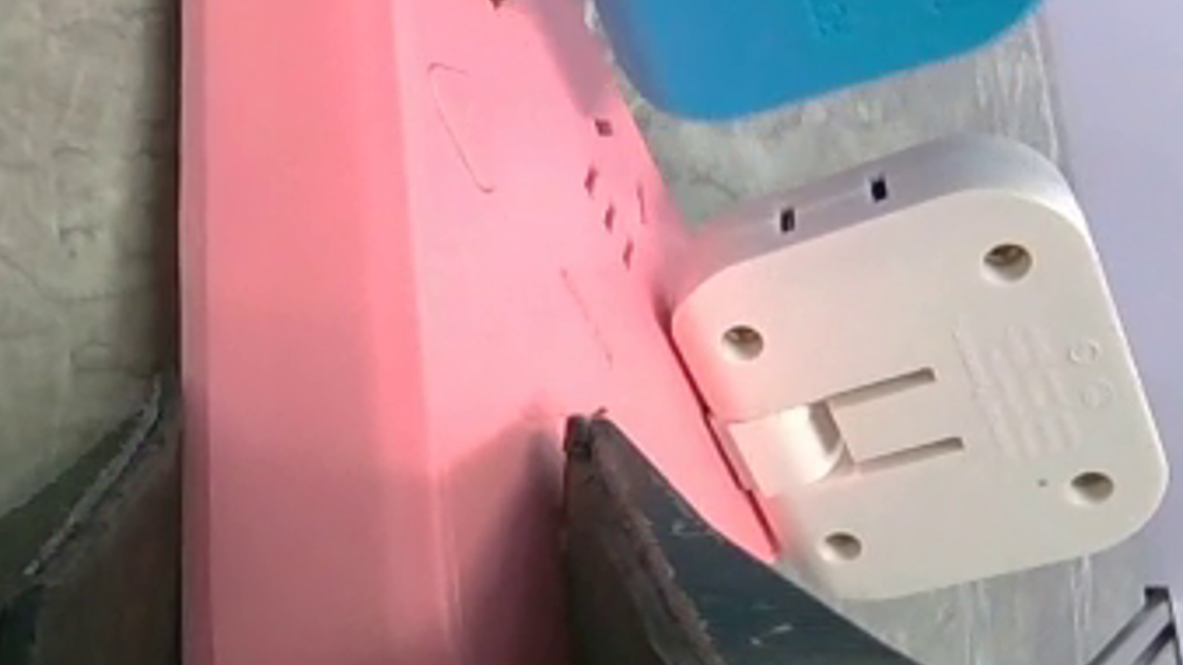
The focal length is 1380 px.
<question>One statement says the pink power strip is right of the image centre; another says it is left. Which should be accepted, the first or the second?</question>
<answer>The second</answer>
<question>Name the side of the pink power strip where the white adapter isn't, left or right.</question>
<answer>Left</answer>
<question>Suppose a sheet of paper hides the photo's left half. Would most of the white adapter be hidden?</question>
<answer>No</answer>
